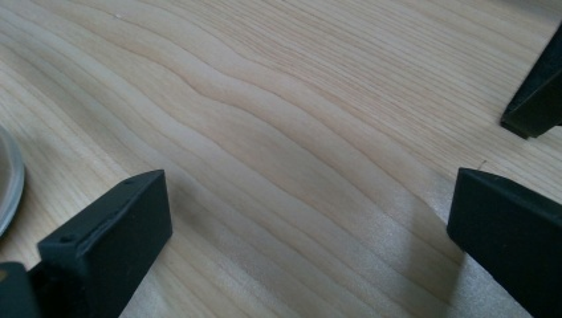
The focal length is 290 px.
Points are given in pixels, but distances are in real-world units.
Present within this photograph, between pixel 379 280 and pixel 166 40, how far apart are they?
0.171m

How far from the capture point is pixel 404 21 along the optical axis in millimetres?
182

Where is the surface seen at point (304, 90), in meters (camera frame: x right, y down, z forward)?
(0.013, -0.037, 0.156)

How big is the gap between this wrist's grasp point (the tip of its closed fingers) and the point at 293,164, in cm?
2.3

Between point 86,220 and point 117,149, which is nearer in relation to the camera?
point 86,220

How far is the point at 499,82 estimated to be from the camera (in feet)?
0.512

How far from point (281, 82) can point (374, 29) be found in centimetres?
7.3

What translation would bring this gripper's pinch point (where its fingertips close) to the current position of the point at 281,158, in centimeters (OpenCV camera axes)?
(-0.8, -0.7, 2.4)

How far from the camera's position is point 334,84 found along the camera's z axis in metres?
0.158

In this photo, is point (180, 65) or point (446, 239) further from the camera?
point (180, 65)

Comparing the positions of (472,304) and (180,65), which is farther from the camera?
(180,65)

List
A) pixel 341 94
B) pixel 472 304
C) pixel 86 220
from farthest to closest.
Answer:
pixel 341 94, pixel 472 304, pixel 86 220

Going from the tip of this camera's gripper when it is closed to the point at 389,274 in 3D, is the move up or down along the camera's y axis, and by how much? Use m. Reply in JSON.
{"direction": "down", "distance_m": 0.039}

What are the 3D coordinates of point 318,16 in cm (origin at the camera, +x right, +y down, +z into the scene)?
(2.5, -9.1, 18.4)

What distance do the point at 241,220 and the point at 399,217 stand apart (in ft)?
0.221

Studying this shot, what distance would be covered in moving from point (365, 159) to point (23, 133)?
6.53 inches

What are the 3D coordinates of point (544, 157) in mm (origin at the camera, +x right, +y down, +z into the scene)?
(127, -1, 137)

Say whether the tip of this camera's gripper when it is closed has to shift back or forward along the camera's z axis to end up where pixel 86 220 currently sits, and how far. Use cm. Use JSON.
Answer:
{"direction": "back", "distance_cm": 5.0}

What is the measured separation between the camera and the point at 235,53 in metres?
0.169

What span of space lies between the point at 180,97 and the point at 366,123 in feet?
0.321

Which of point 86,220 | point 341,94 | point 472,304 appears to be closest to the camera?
point 86,220

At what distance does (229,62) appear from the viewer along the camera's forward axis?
165 mm

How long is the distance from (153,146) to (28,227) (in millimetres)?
58

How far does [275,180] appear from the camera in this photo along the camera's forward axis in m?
0.130

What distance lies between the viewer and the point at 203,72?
16.2cm

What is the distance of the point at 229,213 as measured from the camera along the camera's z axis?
0.402 ft

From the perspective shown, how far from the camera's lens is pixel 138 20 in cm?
17.9
